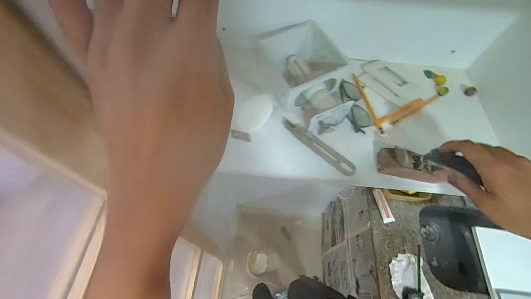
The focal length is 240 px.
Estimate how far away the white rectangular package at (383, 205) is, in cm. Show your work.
Edge pixels: (373, 188), (389, 223)
Real size across the line of sight ≈ 17.2 cm
Size in pixels = √((389 − 373)² + (223 − 188)²) = 38 px
Depth = focal length × real size / size in pixels = 240 × 17.2 / 38 = 108.6 cm
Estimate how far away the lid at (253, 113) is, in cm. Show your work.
Edge pixels: (237, 113), (272, 113)
Real size across the line of sight ≈ 7.0 cm
Size in pixels = 272 − 237 = 35 px
Depth = focal length × real size / size in pixels = 240 × 7.0 / 35 = 48.0 cm
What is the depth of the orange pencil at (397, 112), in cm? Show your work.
Edge pixels: (376, 124), (423, 99)
Real size across the line of sight ≈ 11.3 cm
Size in pixels = √((423 − 376)² + (124 − 99)²) = 53 px
Depth = focal length × real size / size in pixels = 240 × 11.3 / 53 = 51.2 cm
